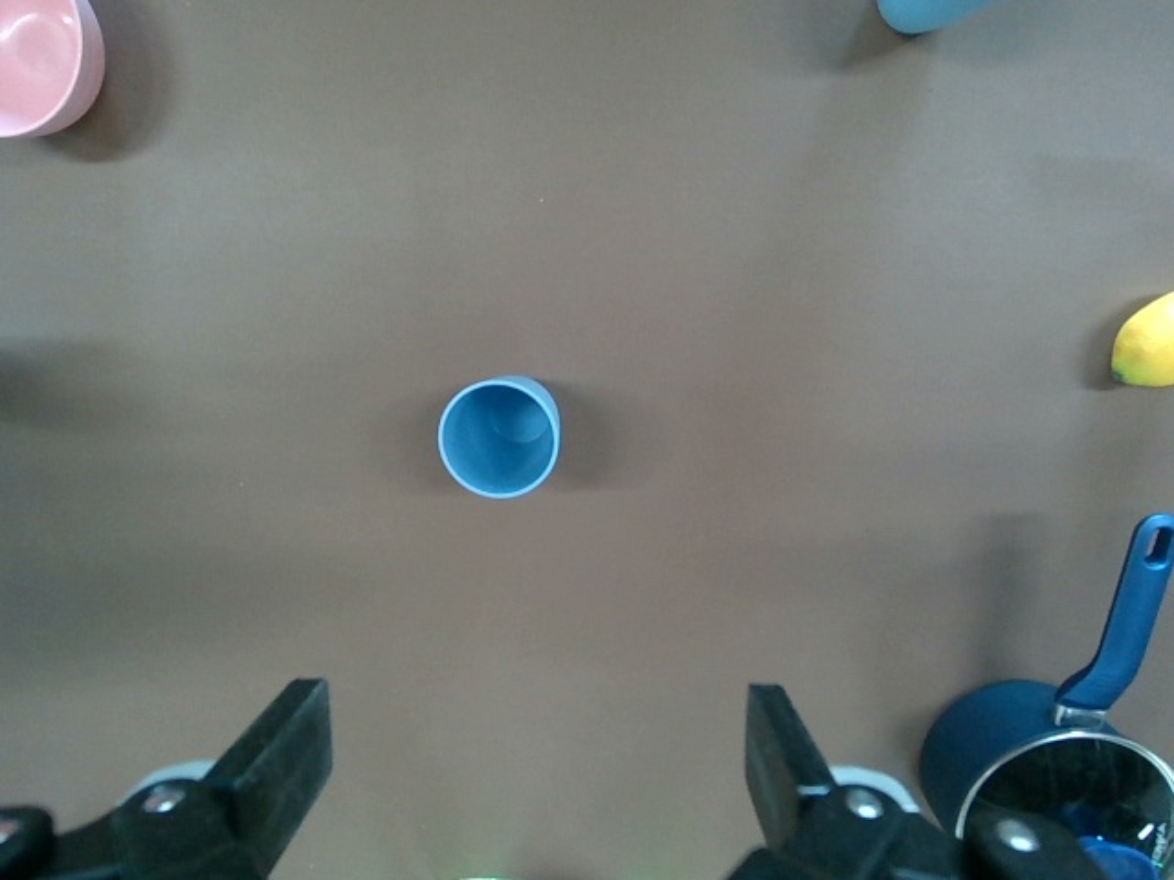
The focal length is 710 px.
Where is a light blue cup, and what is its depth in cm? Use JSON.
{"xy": [499, 435], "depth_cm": 56.8}
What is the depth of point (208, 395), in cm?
57.1
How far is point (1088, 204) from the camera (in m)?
0.517
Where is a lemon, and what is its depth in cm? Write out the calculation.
Location: (1143, 347)
Edges: (1142, 308), (1142, 385)
Size in the image = 385 − 308 = 77 px
Physical size ≈ 5.6 cm
Distance = focal length × physical size / size in the image = 710 × 5.6 / 77 = 51.6 cm
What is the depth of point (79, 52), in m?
0.471
